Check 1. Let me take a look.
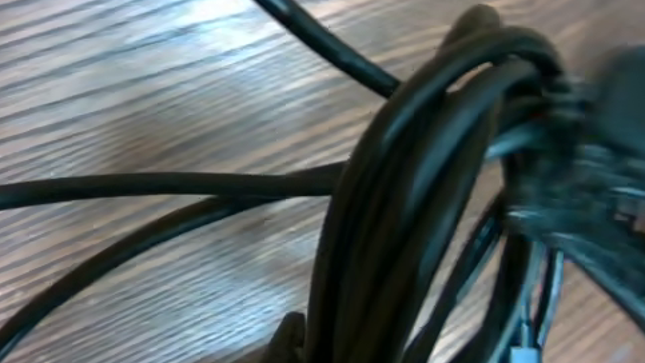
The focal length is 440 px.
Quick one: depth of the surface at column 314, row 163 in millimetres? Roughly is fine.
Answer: 159mm
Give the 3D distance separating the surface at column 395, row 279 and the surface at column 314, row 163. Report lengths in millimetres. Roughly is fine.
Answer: 96mm
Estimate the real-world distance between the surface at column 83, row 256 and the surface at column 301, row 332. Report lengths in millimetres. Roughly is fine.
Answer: 94mm
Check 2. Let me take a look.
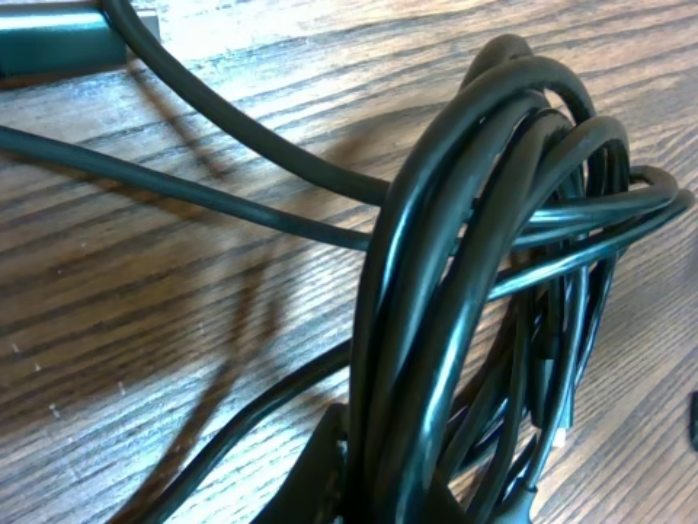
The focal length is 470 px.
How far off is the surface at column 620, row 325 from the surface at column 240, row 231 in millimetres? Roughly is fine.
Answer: 145mm
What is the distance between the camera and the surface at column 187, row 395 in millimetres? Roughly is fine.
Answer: 111mm
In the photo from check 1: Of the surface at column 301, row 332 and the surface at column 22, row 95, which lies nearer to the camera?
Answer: the surface at column 301, row 332
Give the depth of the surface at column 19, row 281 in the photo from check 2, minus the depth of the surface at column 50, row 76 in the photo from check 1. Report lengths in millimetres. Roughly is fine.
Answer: -37mm
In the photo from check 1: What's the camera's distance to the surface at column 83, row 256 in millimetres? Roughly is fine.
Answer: 142mm
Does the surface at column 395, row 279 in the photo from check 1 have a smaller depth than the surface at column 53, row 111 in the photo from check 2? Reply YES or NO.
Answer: YES
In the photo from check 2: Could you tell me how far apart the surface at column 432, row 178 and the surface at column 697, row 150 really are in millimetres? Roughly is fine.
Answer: 169mm
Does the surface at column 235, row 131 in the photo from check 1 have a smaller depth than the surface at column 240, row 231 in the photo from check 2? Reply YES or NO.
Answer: NO
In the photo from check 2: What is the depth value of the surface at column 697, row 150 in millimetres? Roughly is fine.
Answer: 176mm
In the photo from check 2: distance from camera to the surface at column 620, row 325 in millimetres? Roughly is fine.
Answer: 172mm
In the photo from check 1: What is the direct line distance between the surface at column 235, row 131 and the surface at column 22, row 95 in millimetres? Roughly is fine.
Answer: 64mm
